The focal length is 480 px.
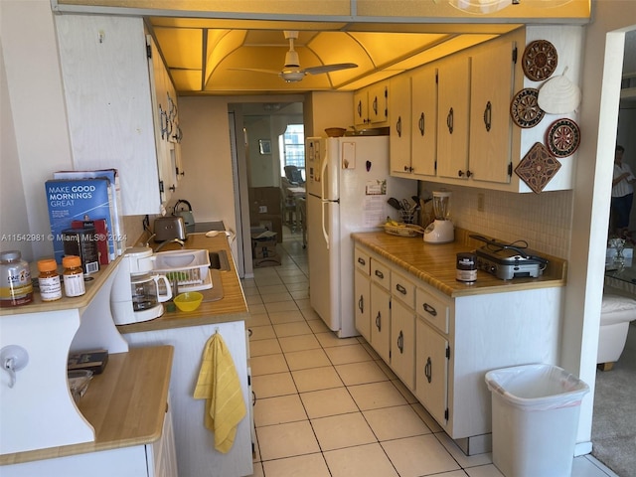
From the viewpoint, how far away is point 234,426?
2156mm

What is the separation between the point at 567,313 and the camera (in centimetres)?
254

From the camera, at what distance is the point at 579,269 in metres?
2.42

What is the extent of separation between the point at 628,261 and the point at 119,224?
3.89 metres

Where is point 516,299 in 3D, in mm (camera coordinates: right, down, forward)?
(1031, 318, 2510)

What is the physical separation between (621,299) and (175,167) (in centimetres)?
326

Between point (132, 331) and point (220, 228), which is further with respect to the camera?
point (220, 228)

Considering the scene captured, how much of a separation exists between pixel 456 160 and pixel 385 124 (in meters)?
1.26

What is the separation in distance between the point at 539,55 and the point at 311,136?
115 inches

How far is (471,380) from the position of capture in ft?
8.28

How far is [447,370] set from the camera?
8.37ft

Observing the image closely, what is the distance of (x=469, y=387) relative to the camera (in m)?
2.53

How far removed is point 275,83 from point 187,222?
5.32 feet

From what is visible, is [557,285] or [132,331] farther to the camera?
[557,285]

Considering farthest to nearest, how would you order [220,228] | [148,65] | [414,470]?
1. [220,228]
2. [414,470]
3. [148,65]

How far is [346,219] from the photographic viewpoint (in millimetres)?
4023

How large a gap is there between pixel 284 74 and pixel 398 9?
1263 mm

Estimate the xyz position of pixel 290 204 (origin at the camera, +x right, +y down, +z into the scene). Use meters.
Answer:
(-0.54, -0.67, 9.48)

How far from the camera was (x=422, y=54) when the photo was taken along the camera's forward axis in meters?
2.98

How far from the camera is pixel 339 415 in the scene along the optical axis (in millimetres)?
2980

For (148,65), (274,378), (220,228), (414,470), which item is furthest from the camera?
(220,228)

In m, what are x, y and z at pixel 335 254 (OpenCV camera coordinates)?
(0.15, 0.14, 4.07)

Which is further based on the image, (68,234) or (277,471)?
(277,471)
